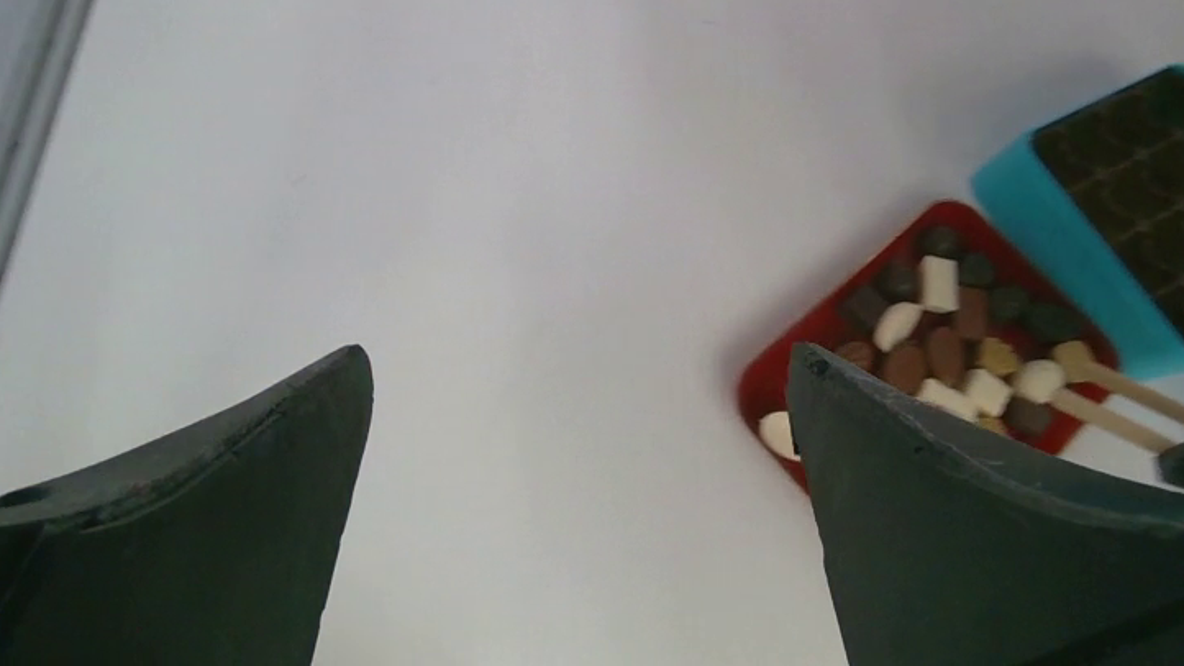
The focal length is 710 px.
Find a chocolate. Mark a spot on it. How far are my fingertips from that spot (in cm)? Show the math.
Where the fingertips would meet: pixel (578, 359), depth ≈ 14.9 cm
Chocolate: pixel (942, 345), depth ≈ 45.4 cm
Ahead = object depth − fingertip depth = 45.4 − 14.9 = 30.5 cm
Right of the fingertips ≈ 23.2 cm
Down from the fingertips ≈ 2.8 cm
Distance = √(ahead² + right² + down²) = √(30.5² + 23.2² + 2.8²) = 38.4 cm
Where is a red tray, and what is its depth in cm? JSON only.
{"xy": [942, 215], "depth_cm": 49.6}
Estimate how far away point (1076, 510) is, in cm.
6.3
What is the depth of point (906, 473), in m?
0.094
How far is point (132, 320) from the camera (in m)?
0.416
